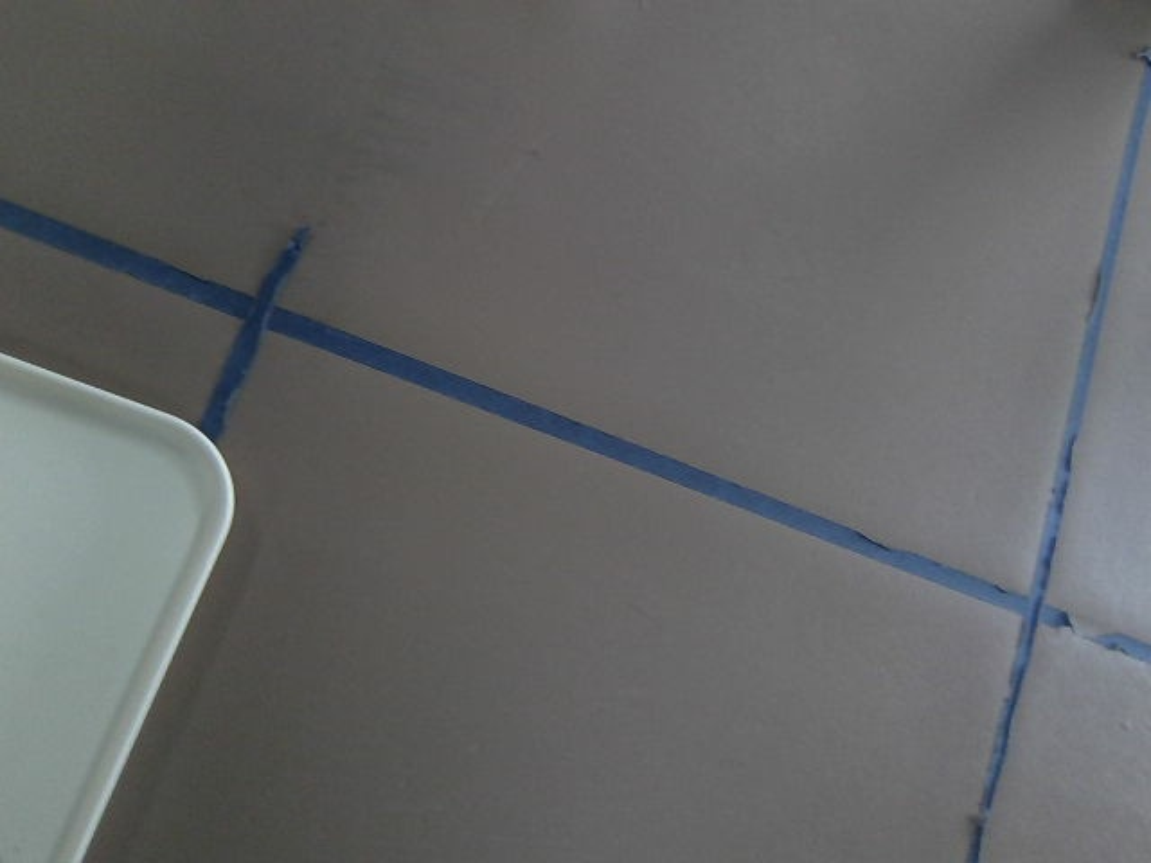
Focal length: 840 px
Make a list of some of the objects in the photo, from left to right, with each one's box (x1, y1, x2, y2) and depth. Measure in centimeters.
1. white plastic tray: [0, 354, 232, 863]; 30.3 cm
2. blue tape strip: [0, 200, 254, 318]; 31.1 cm
3. blue tape strip: [200, 228, 309, 440]; 32.4 cm
4. blue tape strip: [270, 307, 1025, 613]; 33.5 cm
5. blue tape strip: [1090, 633, 1151, 663]; 45.3 cm

